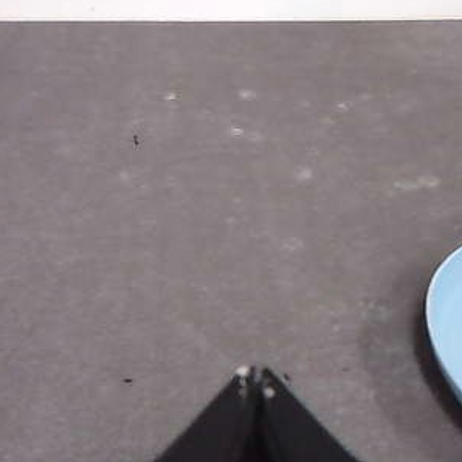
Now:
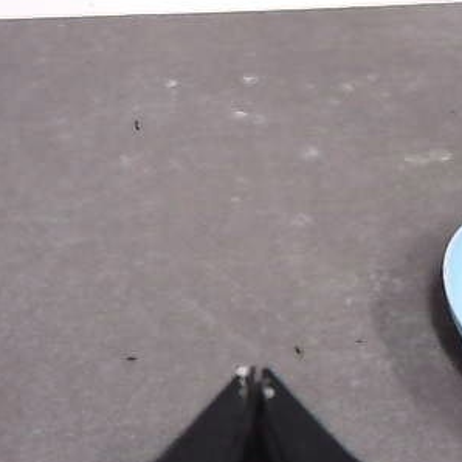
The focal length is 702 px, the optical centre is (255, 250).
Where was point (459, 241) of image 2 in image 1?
[444, 272]
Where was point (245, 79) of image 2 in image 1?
[243, 95]
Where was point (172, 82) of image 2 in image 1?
[171, 95]
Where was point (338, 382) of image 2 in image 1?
[324, 409]
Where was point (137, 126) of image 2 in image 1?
[136, 140]
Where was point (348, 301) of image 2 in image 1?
[335, 328]
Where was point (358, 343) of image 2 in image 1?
[344, 371]
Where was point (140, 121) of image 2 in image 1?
[139, 136]
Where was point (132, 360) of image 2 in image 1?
[129, 382]
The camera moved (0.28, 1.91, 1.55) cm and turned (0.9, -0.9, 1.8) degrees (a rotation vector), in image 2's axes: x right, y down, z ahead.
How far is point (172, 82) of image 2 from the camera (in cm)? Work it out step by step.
Match in image 1: (171, 95)
Lens distortion: small
Without the rotation = (171, 95) rotated by (-0.9, 0.9, -1.8) degrees = (178, 109)
Parallax in y = 109 - 82 = 27 px
Pixels from centre = 109 - 250 = -141 px
Depth = (focal length × move down - pixels from centre × move ahead) / parallax = (702 × 1.91 - (-141) × 1.55) / 27 = (1340.82 - (-218.55)) / 27 = 1559.37 / 27 = 57.8 cm
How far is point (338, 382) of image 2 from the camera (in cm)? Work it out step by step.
Match in image 1: (324, 409)
Lens distortion: small
Without the rotation = (324, 409) rotated by (-0.9, 0.9, -1.8) degrees = (341, 418)
Parallax in y = 418 - 382 = 36 px
Pixels from centre = 418 - 250 = 168 px
Depth = (focal length × move down - pixels from centre × move ahead) / parallax = (702 × 1.91 - 168 × 1.55) / 36 = (1340.82 - 260.4) / 36 = 1080.42 / 36 = 30.0 cm
